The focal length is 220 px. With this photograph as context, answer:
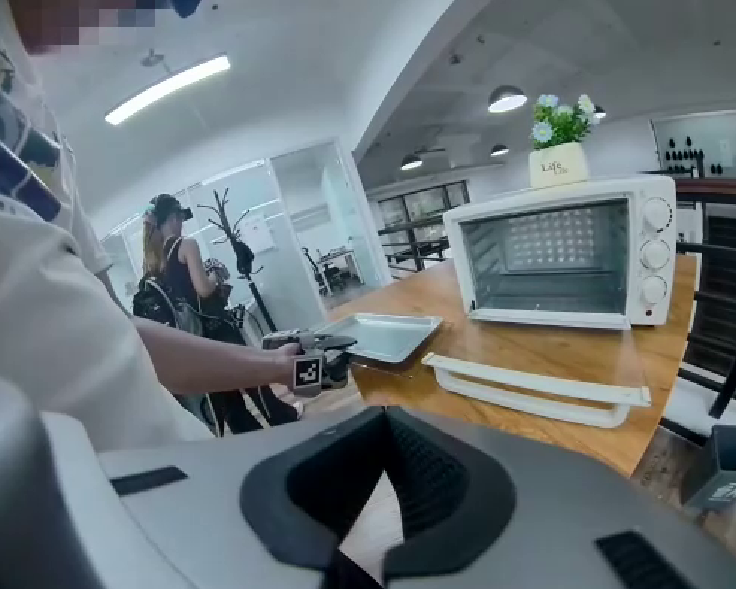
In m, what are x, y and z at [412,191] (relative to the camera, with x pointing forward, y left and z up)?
(4.869, -1.011, 2.404)

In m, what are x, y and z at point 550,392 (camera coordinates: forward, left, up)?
(0.215, -0.225, -0.125)

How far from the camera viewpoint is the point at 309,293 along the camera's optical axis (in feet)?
9.808

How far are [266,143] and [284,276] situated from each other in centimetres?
170.4

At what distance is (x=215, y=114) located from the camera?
2.046 meters

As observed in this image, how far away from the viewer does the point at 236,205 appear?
2501mm

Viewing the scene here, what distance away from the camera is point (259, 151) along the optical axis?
2393 millimetres

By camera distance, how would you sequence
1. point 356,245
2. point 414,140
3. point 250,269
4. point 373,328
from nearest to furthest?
point 373,328
point 250,269
point 356,245
point 414,140

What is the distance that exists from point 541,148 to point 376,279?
2996mm

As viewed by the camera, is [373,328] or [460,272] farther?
[373,328]

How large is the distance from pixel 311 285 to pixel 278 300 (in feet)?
1.546

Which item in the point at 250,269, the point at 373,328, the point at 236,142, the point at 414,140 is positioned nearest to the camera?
the point at 373,328

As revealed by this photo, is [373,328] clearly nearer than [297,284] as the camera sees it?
Yes

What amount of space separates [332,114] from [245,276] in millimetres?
2421

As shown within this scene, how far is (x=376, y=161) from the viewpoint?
4.343m

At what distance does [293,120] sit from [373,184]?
2.367m

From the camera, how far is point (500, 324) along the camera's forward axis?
1.509ft

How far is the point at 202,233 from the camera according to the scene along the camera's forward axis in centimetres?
239.0

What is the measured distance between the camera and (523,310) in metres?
0.417

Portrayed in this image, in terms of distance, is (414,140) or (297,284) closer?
(297,284)

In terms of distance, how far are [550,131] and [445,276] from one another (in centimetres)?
64.6

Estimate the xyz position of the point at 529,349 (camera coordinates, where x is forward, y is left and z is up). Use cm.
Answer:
(35.2, -30.0, -10.5)

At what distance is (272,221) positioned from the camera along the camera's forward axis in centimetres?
268.6
